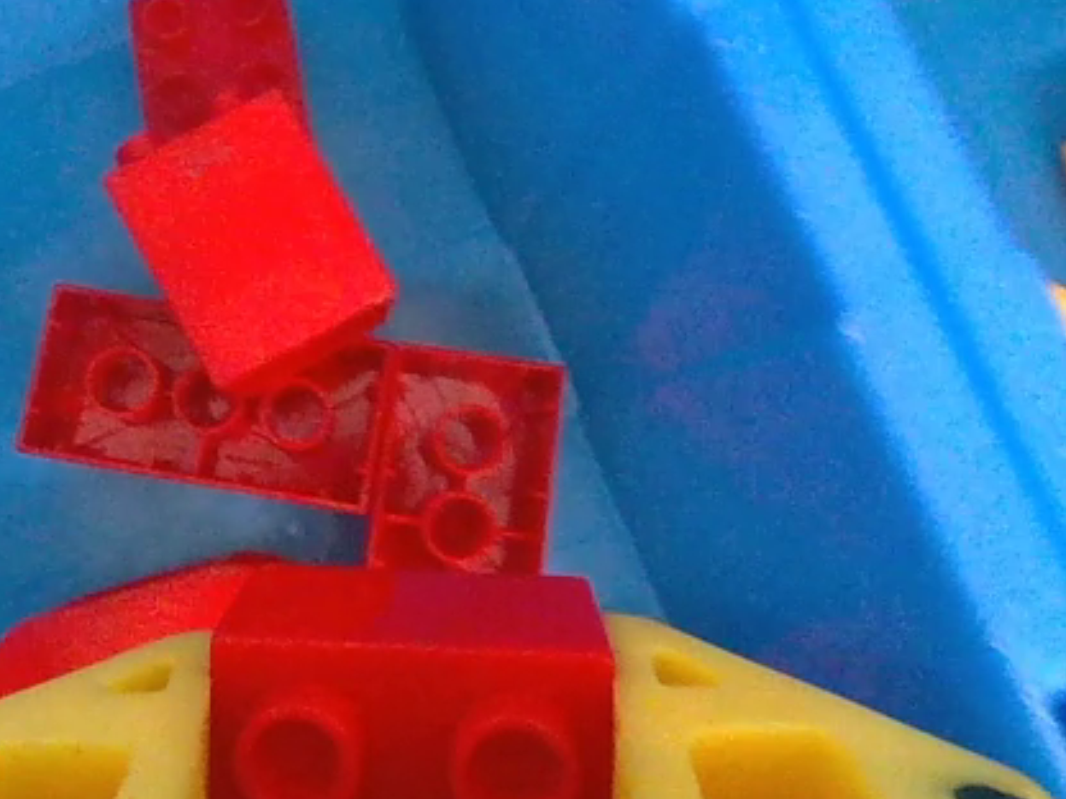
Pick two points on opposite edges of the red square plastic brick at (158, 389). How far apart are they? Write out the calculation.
Real size ≈ 6.3 cm
Opposite edges: (36, 367), (376, 428)
Size in the image = sqrt((376 - 36)^2 + (428 - 367)^2) = 345 px
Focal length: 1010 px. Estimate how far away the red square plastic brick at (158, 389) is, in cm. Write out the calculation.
Depth = focal length * real size / size in the image = 1010 * 6.3 / 345 = 18.4 cm
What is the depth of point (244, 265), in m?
0.155
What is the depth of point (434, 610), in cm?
8.0
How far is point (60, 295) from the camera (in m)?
0.185
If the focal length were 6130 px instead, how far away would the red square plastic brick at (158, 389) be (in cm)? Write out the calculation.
Depth = focal length * real size / size in the image = 6130 * 6.3 / 345 = 111.9 cm
